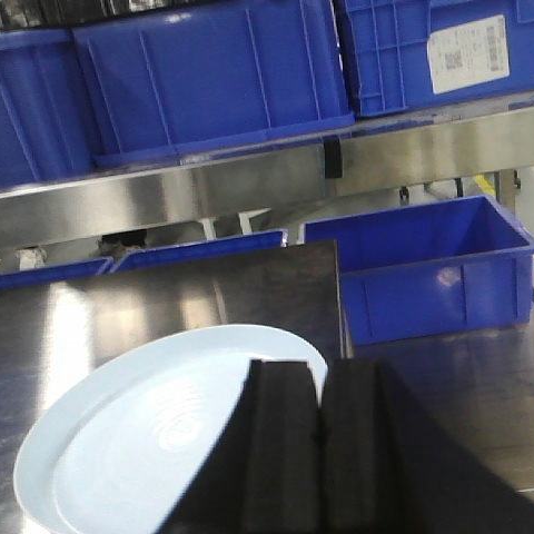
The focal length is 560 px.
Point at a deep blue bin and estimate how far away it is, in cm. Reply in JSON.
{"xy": [228, 72], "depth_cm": 70.5}
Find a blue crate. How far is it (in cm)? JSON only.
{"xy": [445, 266], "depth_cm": 107.6}
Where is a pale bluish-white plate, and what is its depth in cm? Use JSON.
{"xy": [107, 462], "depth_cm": 32.8}
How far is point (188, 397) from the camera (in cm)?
37.1
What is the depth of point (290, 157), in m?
0.57
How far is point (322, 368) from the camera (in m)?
0.35
